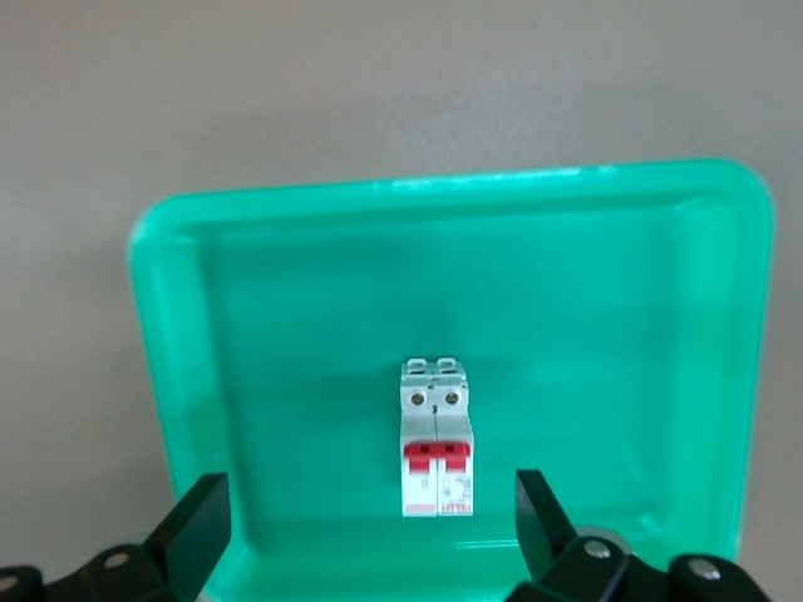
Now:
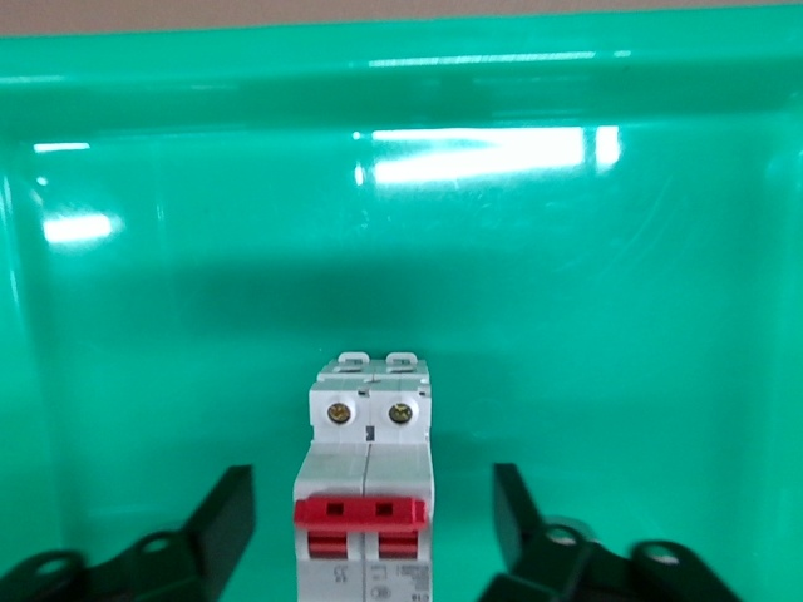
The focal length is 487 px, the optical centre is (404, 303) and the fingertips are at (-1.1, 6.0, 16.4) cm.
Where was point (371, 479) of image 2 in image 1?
[440, 433]
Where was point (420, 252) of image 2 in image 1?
[455, 297]
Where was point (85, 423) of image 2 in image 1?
[249, 404]
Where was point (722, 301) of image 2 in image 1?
[646, 318]
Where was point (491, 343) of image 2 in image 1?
[501, 350]
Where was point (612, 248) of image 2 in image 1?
[577, 290]
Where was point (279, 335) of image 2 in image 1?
[369, 349]
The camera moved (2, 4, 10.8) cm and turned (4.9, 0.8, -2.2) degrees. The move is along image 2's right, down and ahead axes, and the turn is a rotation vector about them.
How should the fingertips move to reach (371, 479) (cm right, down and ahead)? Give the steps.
Match in image 1: (440, 433)
Lens distortion: small
Corrected for the turn = (440, 433) rotated by (-4.9, -0.8, 2.2) degrees = (428, 480)
Parallax in x = 428 - 371 = 57 px
Pixels from centre = 428 - 404 = 24 px
Depth = (focal length * move right - pixels from centre * move ahead) / parallax = (487 * 2 - 24 * 10.8) / 57 = (974 - 259.2) / 57 = 714.8 / 57 = 12.5 cm
Right of the camera = (x - centre x) * depth / focal length = (371 - 404) * 12.5 / 487 = -0.8 cm
Down from the camera = (y - centre y) * depth / focal length = (479 - 303) * 12.5 / 487 = 4.5 cm
Offset = (right, down, depth) - fingertips = (-0.8, 4.5, 12.5) - (-1.1, 6.0, 16.4) = (0.3, -1.5, -3.9) cm
Would the fingertips close on that exact spot? no
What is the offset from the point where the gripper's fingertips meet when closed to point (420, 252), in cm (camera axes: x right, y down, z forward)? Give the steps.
Match in image 1: (455, 297)
Lens distortion: small
Corrected for the turn = (455, 297) rotated by (-4.9, -0.8, 2.2) degrees = (448, 341)
Parallax in y = 341 - 252 = 89 px
Pixels from centre = 341 - 303 = 38 px
Depth = (focal length * move down - pixels from centre * move ahead) / parallax = (487 * 4 - 38 * 10.8) / 89 = (1948 - 410.4) / 89 = 1537.6 / 89 = 17.3 cm
Right of the camera = (x - centre x) * depth / focal length = (420 - 404) * 17.3 / 487 = 0.6 cm
Down from the camera = (y - centre y) * depth / focal length = (252 - 303) * 17.3 / 487 = -1.8 cm
Offset = (right, down, depth) - fingertips = (0.6, -1.8, 17.3) - (-1.1, 6.0, 16.4) = (1.7, -7.8, 0.9) cm
Would the fingertips close on that exact spot? no
